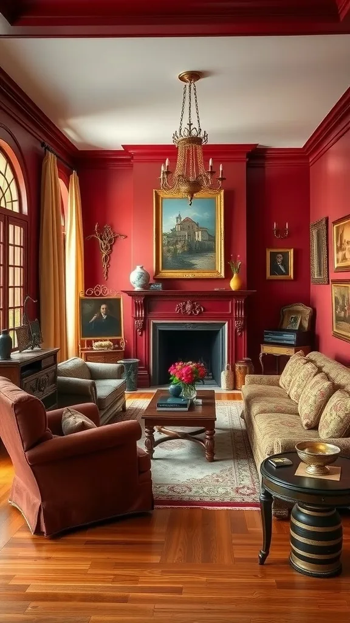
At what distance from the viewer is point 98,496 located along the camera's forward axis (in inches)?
138

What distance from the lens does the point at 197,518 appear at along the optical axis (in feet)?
12.0

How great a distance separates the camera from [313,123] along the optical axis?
7016 millimetres

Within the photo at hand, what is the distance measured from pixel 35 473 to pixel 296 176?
6.77 meters

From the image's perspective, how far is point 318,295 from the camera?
7.98 m

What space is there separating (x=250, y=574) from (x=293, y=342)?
5.15m

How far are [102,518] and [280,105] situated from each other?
518cm

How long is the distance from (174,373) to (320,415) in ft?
4.90

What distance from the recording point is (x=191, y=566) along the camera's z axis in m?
3.01

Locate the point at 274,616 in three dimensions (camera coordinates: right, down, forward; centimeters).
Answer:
(49, 152, 255)

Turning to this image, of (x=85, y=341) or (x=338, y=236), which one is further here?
(x=85, y=341)

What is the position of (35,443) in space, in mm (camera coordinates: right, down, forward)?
(-910, 862, 3342)

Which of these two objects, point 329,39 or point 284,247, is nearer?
point 329,39

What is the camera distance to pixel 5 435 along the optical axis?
11.9ft

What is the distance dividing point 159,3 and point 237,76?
5.18 ft

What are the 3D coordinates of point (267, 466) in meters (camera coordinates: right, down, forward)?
(0.56, 0.93, 3.08)

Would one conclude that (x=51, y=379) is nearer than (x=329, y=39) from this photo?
No

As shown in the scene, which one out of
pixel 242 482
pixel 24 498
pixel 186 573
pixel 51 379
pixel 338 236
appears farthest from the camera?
pixel 338 236

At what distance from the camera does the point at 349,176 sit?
6.27 m

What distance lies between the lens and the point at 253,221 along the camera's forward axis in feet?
28.1

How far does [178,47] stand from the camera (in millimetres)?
4688

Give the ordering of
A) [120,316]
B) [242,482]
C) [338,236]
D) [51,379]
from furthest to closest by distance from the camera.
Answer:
[120,316], [338,236], [51,379], [242,482]

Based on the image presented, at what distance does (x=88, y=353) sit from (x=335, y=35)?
5306 millimetres
